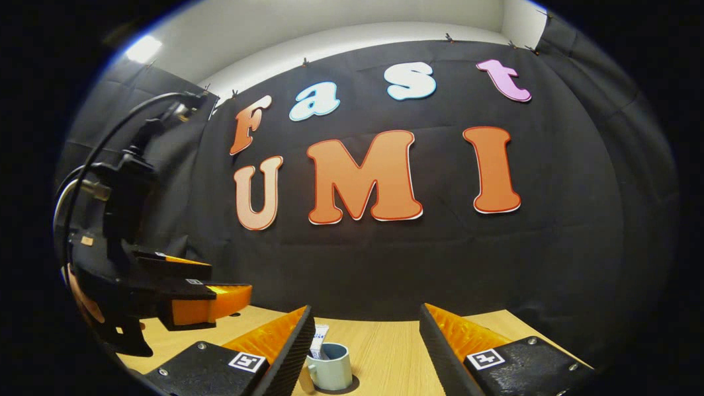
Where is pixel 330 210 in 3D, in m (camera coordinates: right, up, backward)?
(-0.065, -0.042, -0.636)

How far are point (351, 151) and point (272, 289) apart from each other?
61.9 cm

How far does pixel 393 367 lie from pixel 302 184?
2.083 feet

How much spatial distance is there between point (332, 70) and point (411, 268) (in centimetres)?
92.1

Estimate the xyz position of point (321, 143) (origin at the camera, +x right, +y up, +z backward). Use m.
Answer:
(-0.104, 0.210, -0.686)

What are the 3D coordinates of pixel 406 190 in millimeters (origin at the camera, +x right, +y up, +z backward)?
(148, 26, -564)

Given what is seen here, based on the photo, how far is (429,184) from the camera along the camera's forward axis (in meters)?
0.547

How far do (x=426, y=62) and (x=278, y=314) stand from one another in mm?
1193

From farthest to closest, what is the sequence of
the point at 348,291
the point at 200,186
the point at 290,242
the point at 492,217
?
the point at 200,186, the point at 290,242, the point at 348,291, the point at 492,217

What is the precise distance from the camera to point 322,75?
77.9 centimetres

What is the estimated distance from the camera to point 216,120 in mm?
977

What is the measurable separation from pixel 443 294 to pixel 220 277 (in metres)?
0.918

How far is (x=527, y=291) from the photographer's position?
1.294 feet

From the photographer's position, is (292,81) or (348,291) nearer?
(348,291)

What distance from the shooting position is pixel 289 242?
679 millimetres

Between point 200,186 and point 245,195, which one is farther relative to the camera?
point 200,186

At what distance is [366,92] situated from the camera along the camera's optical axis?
676mm

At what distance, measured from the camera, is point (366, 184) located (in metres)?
0.607

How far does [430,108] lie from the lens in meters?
0.583

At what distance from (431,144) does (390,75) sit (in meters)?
0.371

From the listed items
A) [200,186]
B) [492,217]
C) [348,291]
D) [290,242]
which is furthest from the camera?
[200,186]

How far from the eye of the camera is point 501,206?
468 millimetres

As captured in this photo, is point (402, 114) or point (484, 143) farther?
point (402, 114)
